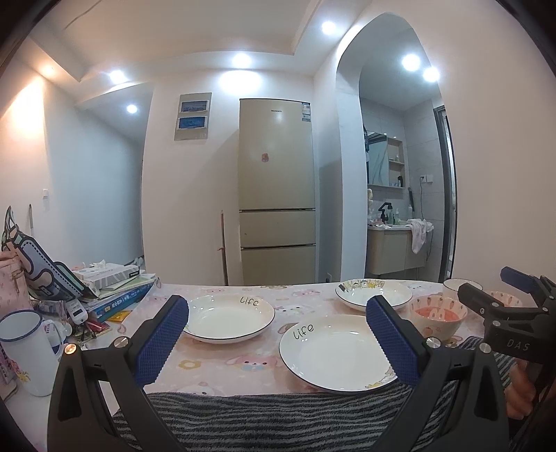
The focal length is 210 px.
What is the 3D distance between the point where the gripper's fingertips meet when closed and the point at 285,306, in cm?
38.8

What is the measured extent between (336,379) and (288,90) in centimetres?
229.8

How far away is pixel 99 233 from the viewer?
2308mm

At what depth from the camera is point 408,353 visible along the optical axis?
0.061 metres

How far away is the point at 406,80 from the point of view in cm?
145.2

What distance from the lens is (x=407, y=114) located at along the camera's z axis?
2.003 meters

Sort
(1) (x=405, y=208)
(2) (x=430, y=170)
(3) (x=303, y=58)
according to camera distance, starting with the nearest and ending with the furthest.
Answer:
(3) (x=303, y=58), (2) (x=430, y=170), (1) (x=405, y=208)

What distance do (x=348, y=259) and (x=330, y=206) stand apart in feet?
1.568

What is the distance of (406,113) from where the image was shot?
2019 mm

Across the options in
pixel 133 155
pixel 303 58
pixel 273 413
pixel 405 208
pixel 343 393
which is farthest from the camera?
pixel 133 155

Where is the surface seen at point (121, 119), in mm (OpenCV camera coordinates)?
(-2295, -1696, 2166)

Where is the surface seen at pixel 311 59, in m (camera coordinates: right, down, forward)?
(0.324, -1.706, 1.539)

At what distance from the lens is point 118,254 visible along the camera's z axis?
281.7 cm

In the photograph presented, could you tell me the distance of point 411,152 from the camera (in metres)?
2.081

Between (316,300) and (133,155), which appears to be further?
(133,155)

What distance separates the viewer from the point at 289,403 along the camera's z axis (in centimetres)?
18.0

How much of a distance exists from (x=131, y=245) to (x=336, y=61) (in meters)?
4.087

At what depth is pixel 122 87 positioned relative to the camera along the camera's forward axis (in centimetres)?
143.1

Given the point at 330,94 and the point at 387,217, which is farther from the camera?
the point at 387,217

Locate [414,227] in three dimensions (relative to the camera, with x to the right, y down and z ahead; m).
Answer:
(1.259, -0.070, 1.688)

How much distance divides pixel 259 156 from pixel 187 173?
0.770 meters

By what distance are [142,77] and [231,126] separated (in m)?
1.261

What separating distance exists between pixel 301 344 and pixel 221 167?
1.732m

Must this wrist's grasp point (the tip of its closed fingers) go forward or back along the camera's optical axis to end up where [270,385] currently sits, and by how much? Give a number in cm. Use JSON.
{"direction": "forward", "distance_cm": 10.1}

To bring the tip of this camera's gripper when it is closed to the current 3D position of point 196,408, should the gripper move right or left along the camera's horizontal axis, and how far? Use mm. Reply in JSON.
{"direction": "left", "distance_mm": 82}

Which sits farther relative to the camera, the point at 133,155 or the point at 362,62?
the point at 133,155

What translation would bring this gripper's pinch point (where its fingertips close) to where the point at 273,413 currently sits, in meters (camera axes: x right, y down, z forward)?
(-0.004, 0.135, 0.020)
